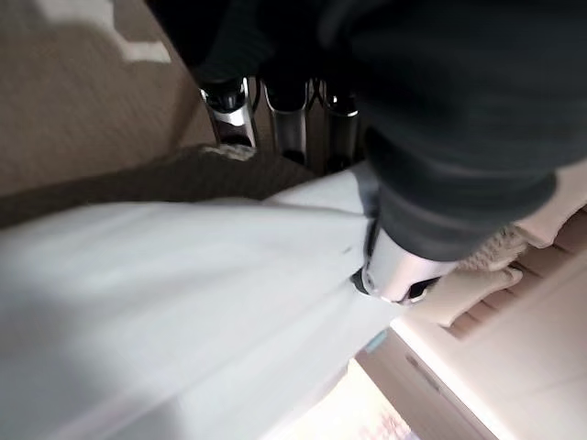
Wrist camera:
Question: Camera distance of the spot at pixel (105, 275) (cm)? Roughly is fine.
Answer: Roughly 9 centimeters from the viewpoint.

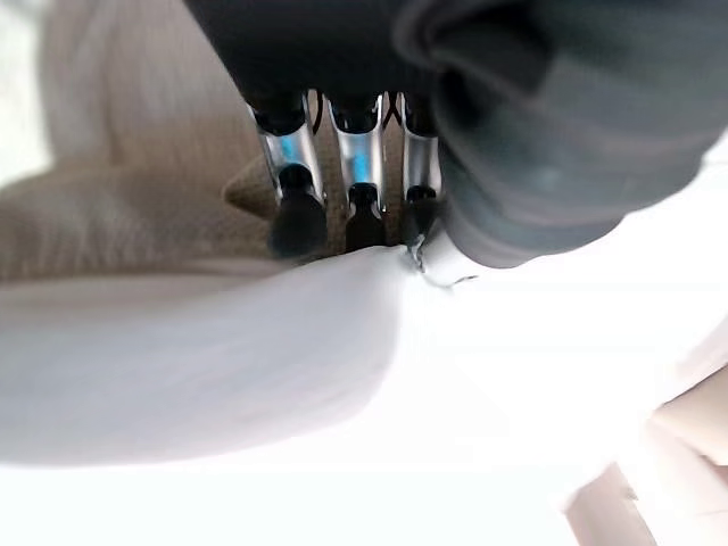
Question: Camera distance of the spot at pixel (294, 166) (cm)? Roughly is fine.
Answer: Roughly 11 centimeters from the viewpoint.

